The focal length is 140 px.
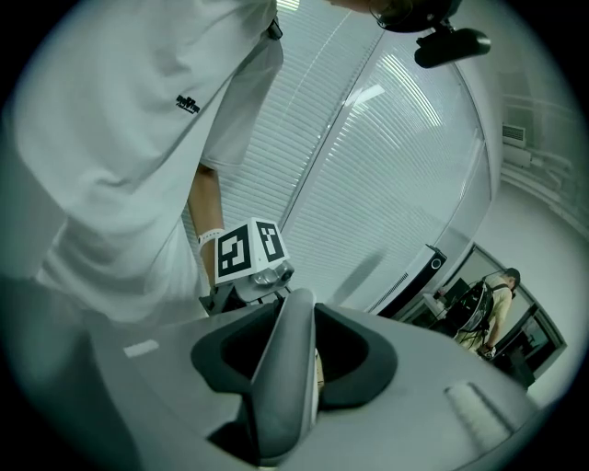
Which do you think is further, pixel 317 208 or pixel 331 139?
pixel 317 208

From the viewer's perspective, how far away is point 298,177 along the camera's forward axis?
495mm

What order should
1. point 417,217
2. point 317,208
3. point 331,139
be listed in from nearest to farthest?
point 331,139
point 317,208
point 417,217

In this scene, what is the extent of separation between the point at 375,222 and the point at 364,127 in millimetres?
450

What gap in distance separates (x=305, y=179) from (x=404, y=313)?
243.7 centimetres

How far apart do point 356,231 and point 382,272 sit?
51.3cm

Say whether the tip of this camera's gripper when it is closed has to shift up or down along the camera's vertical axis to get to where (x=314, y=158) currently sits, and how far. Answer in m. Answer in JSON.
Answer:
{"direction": "up", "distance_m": 0.337}

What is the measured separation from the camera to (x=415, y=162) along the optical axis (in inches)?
20.42

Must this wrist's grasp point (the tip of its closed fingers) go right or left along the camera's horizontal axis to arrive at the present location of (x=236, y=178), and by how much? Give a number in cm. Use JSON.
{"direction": "left", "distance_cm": 19.1}

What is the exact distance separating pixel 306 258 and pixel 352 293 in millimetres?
574

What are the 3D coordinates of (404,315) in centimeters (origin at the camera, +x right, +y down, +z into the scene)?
(161.0, 113.9, 153.9)

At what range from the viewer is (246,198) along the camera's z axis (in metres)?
0.50

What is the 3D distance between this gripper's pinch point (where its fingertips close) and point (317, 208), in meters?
0.51

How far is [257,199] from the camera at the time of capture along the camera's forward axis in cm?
51.4

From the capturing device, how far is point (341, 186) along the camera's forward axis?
0.54m

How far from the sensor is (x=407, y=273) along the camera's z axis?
60.6 cm

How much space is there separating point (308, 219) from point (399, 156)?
52.3 centimetres

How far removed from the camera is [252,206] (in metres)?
0.53

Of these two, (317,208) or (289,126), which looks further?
(317,208)

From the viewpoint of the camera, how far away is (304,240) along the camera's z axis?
64.9 centimetres

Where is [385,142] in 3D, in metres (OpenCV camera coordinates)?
(0.390, -0.399, 0.461)

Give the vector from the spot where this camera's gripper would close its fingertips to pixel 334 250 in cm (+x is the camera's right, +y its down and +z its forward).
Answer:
(22.8, 2.0, 61.1)

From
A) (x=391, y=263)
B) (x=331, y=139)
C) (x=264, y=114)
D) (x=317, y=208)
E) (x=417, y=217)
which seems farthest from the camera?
(x=391, y=263)

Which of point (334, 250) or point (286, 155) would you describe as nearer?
point (286, 155)

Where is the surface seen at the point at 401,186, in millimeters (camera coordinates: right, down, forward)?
(550, -255, 579)

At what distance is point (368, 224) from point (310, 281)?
0.46m

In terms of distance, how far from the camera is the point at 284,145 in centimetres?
43.1
